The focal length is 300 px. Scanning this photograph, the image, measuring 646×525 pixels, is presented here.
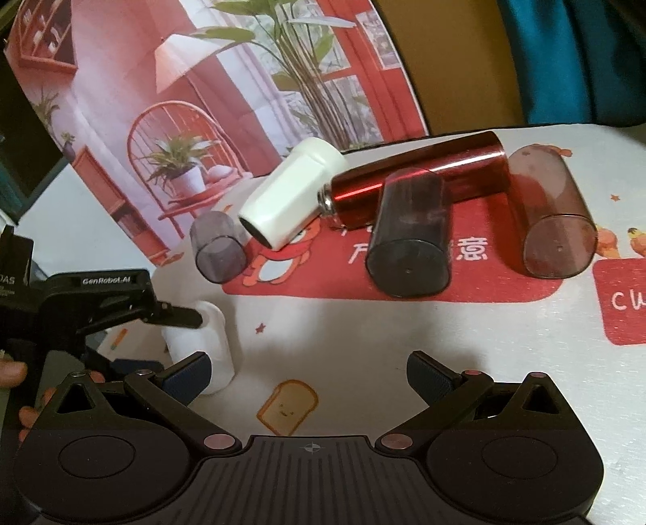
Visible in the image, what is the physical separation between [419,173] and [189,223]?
3.198ft

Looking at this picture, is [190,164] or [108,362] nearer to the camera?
[108,362]

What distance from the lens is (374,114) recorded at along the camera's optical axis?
2.017ft

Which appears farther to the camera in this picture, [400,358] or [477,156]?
[477,156]

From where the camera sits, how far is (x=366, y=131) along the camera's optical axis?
0.65m

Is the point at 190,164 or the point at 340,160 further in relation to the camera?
the point at 190,164

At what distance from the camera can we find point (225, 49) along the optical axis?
555 millimetres

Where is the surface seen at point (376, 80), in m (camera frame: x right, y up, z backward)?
(0.150, 0.450, -0.554)

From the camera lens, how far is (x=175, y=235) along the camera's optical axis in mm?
1108

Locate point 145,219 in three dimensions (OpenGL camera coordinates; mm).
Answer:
(-654, 253, -1069)

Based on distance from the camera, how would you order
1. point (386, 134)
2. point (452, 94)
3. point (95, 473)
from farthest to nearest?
point (386, 134)
point (452, 94)
point (95, 473)

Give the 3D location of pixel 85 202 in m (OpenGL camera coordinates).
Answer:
(-1.312, 0.470, -1.372)

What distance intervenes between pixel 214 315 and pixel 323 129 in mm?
603

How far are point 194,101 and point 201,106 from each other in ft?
0.08

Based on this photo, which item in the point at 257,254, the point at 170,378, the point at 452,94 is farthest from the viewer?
the point at 452,94

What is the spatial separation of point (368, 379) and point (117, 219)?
4.241 ft

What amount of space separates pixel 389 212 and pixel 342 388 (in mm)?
136

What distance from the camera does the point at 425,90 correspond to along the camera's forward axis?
0.52m

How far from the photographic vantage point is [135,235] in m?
1.15

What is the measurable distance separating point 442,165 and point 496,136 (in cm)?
6.8

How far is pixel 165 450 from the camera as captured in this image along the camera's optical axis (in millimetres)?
50

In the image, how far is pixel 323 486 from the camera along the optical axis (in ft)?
0.14

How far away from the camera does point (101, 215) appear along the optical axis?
1456 mm
